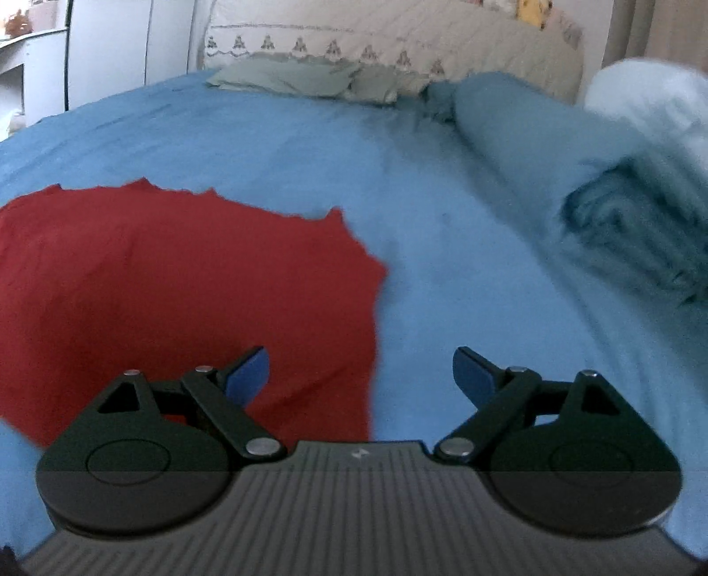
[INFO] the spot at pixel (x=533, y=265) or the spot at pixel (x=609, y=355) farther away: The spot at pixel (x=533, y=265).
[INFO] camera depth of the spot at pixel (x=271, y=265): 221 mm.
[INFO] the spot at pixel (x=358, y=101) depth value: 986 mm.
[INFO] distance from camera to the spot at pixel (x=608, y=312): 259 mm.
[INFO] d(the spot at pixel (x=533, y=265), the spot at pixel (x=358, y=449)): 291 mm.
